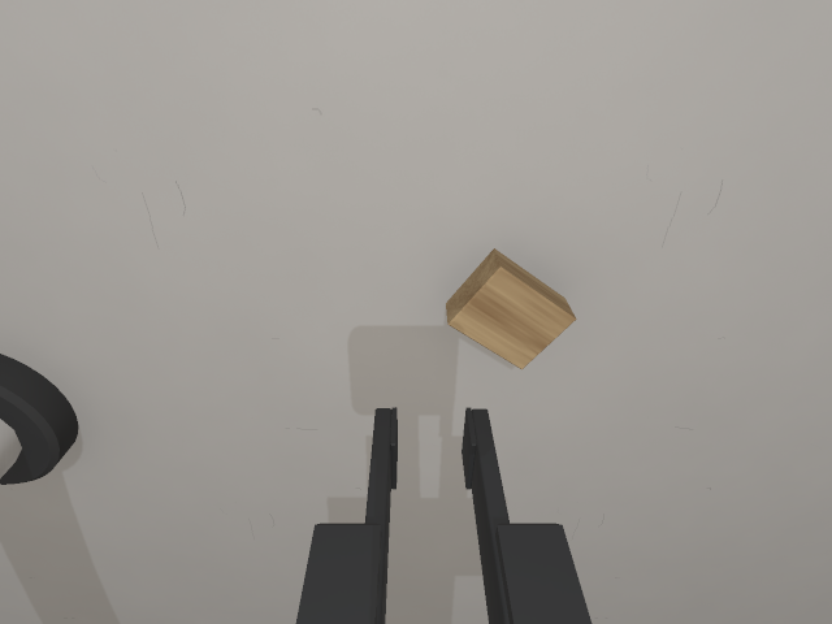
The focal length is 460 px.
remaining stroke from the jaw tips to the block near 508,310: 7 centimeters
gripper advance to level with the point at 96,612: 9 centimeters
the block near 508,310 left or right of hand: right
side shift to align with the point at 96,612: 27 centimeters to the left
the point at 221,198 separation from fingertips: 13 centimeters
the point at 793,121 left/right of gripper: right
